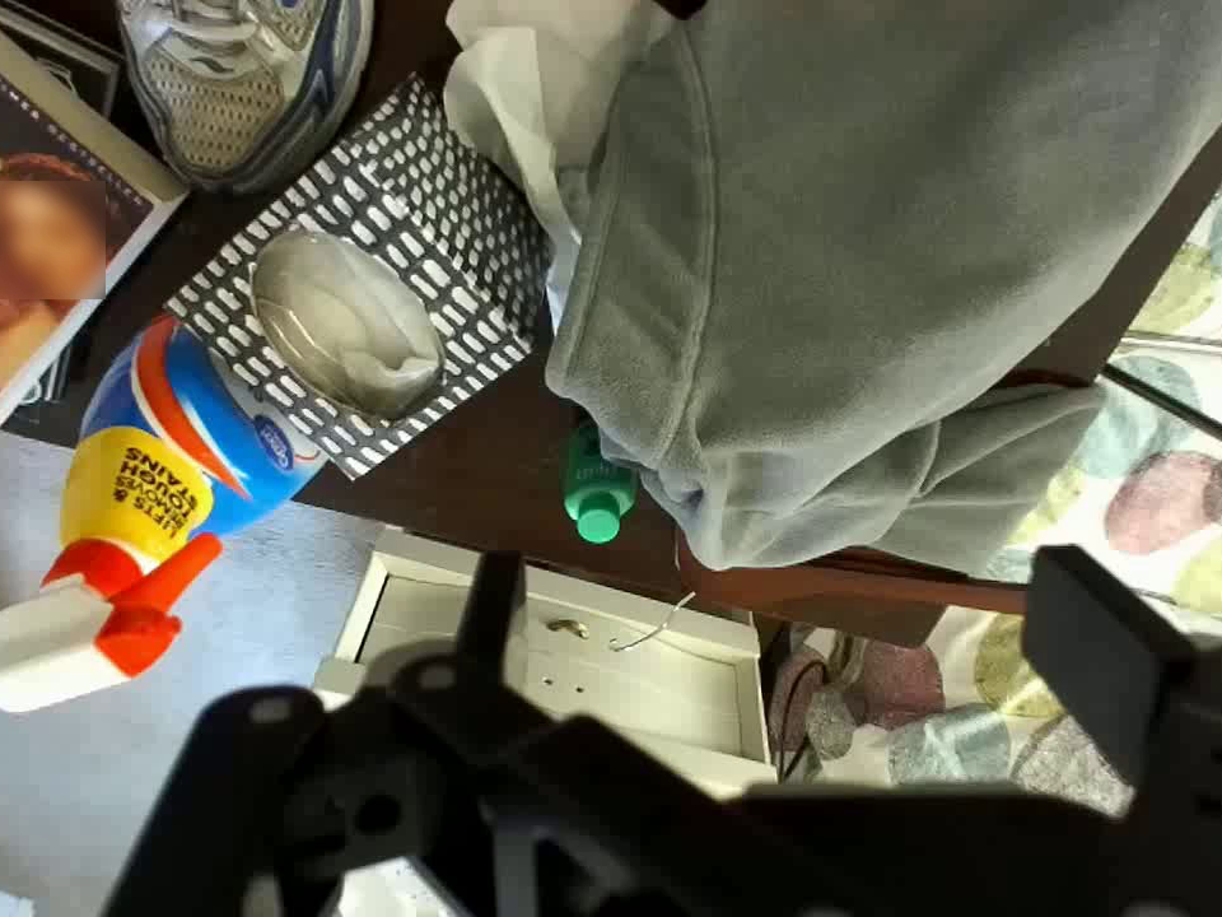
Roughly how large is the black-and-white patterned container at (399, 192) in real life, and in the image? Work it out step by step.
Real size ≈ 14.6 cm
Edges: (265, 400), (507, 180)
Apparent size = √((507 − 265)² + (400 − 180)²) = 327 px
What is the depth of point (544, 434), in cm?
57.2
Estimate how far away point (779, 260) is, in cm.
38.3
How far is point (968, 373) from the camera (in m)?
0.399
